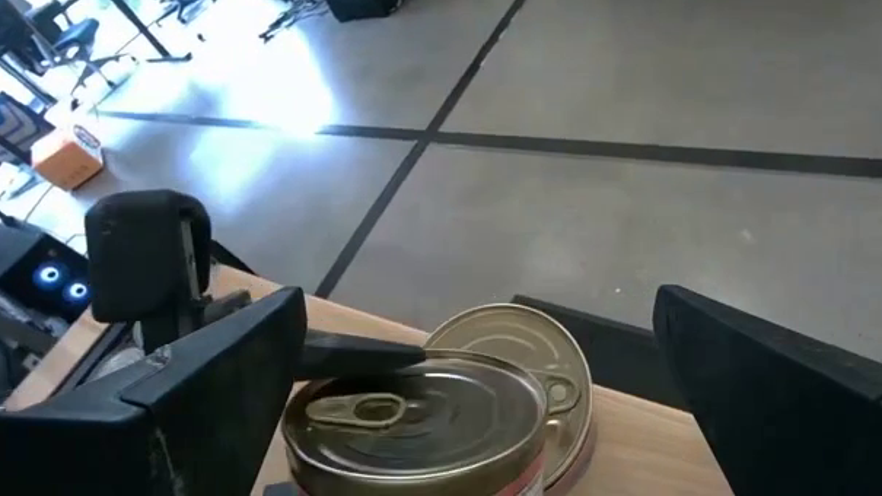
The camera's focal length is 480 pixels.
Please report the distance between the fingertips and the round can located at 427,429. Use mm. Leave out the unit.
=> 69
